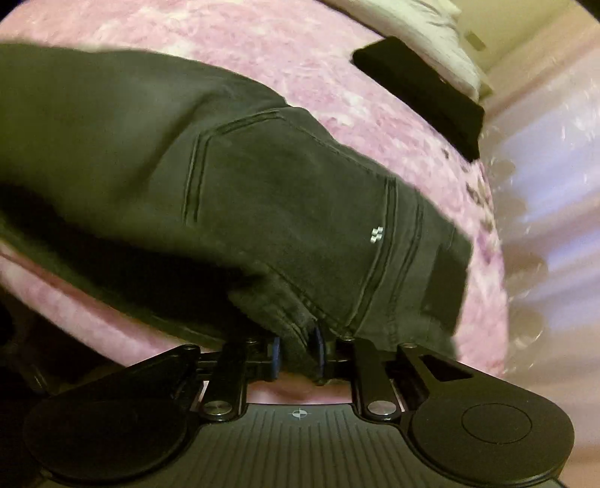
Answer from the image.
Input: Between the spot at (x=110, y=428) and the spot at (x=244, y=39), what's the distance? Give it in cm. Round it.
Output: 51
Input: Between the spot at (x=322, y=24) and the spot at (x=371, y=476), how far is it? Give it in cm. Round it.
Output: 76
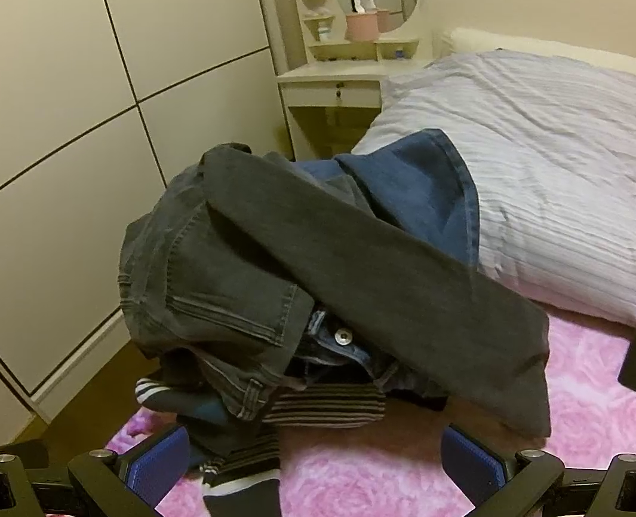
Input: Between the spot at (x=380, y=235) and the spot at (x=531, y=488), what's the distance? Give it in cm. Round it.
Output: 33
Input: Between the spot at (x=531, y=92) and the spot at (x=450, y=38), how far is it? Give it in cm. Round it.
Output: 47
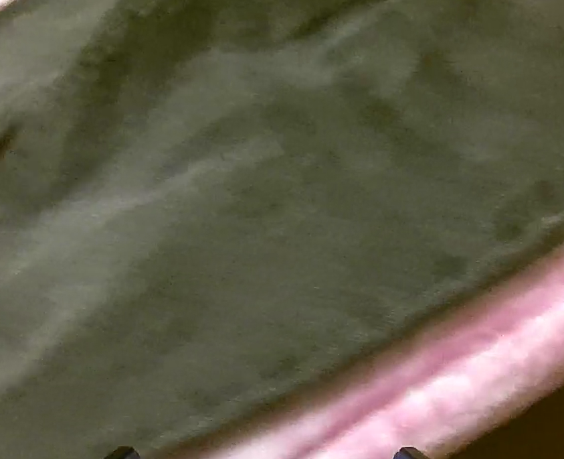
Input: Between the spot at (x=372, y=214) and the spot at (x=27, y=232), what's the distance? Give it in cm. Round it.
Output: 19
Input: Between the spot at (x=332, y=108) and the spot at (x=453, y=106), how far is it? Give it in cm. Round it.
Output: 6
